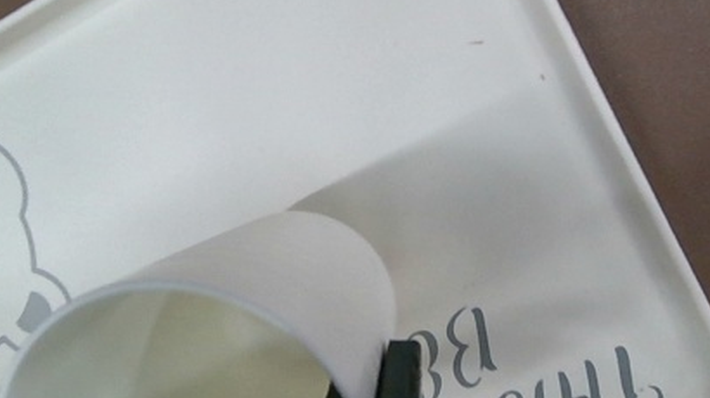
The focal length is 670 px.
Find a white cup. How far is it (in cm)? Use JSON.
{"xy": [232, 333], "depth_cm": 20.0}
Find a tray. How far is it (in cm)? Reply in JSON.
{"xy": [336, 38], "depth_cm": 20.9}
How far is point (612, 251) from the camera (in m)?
0.20
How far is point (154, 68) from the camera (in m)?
0.22
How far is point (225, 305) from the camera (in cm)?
20.0
